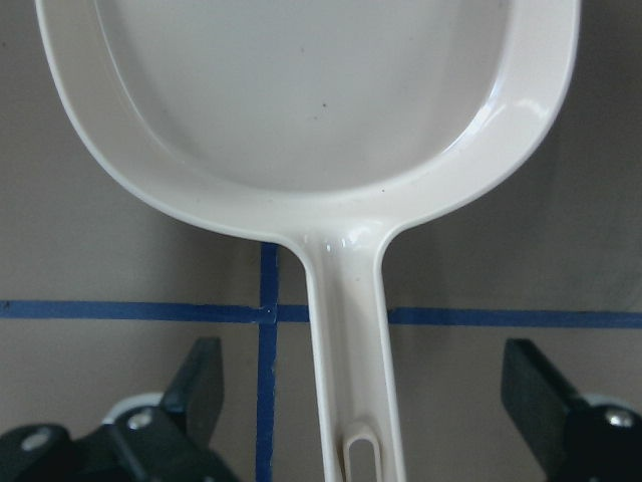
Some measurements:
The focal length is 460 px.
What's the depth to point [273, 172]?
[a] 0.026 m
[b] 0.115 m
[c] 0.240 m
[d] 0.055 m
[c] 0.240 m
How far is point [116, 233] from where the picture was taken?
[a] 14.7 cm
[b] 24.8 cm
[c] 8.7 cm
[b] 24.8 cm
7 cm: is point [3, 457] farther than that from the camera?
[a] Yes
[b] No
[a] Yes
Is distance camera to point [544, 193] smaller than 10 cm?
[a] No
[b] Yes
[a] No
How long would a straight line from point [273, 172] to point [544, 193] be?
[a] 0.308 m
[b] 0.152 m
[b] 0.152 m
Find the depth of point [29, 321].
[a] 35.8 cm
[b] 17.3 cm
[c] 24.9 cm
[c] 24.9 cm
